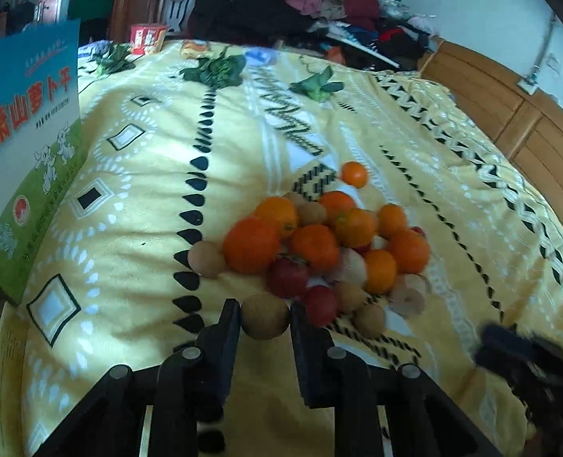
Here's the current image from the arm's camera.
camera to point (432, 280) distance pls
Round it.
21 centimetres
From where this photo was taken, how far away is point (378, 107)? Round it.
66 centimetres
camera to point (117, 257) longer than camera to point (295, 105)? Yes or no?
No
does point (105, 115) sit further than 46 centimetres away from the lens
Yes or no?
No
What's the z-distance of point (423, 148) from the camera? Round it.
49 centimetres
